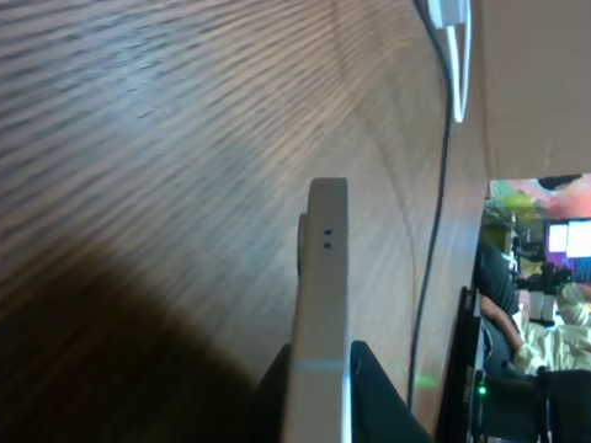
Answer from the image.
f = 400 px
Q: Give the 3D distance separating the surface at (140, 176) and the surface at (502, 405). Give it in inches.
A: Estimated: 17.1 inches.
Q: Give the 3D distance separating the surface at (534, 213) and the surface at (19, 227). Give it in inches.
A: Estimated: 99.9 inches.
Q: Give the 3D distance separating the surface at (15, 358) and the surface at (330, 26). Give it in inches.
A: Estimated: 6.0 inches.
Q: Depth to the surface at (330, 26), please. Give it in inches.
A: Somewhere near 6.4 inches.
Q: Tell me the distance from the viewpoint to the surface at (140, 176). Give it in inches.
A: Around 3.5 inches.
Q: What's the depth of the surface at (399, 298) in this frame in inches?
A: Roughly 10.0 inches from the viewpoint.
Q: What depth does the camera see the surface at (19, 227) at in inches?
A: The surface at (19, 227) sits about 2.7 inches away.
